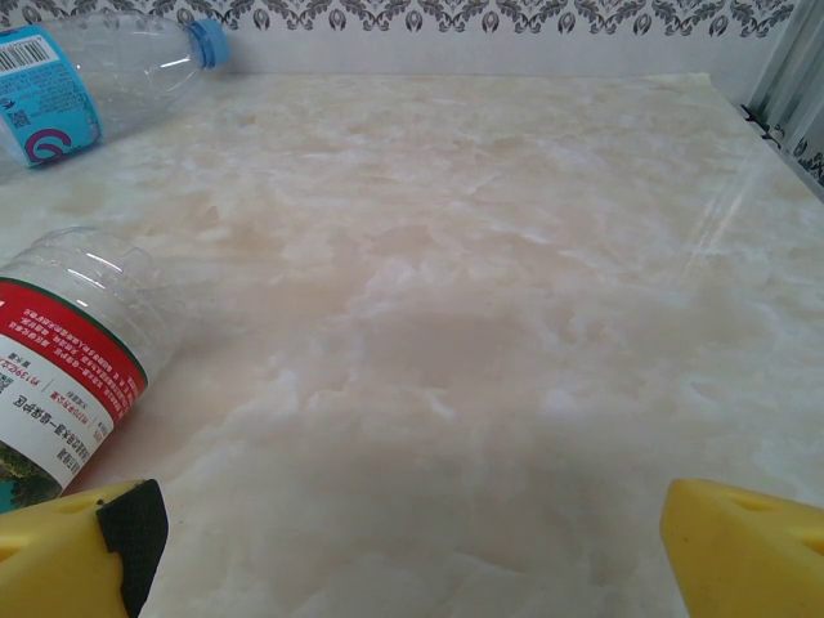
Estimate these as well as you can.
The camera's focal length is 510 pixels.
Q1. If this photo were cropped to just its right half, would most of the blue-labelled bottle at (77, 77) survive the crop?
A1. no

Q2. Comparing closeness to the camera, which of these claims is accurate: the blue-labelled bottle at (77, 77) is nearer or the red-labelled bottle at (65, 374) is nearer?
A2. the red-labelled bottle is nearer

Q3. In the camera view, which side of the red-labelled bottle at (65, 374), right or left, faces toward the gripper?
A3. right

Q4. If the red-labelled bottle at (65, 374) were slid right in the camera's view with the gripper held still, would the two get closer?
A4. yes

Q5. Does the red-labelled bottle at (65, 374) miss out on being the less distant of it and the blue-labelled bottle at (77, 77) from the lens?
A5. no

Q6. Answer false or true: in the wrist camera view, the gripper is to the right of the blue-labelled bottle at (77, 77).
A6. true

